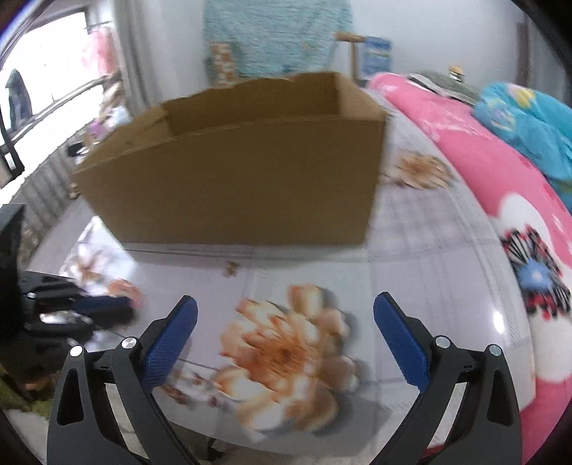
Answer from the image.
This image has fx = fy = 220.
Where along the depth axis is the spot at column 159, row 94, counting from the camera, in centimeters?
Estimated at 134.9 cm.
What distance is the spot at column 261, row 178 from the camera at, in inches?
The depth is 5.5 in.
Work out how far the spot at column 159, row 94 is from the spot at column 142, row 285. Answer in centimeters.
Close to 193.3 cm.
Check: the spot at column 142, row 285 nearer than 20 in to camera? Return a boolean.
true
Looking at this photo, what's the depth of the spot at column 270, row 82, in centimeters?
Depth: 26.1 cm.
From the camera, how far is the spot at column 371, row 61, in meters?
1.266 m, roughly.
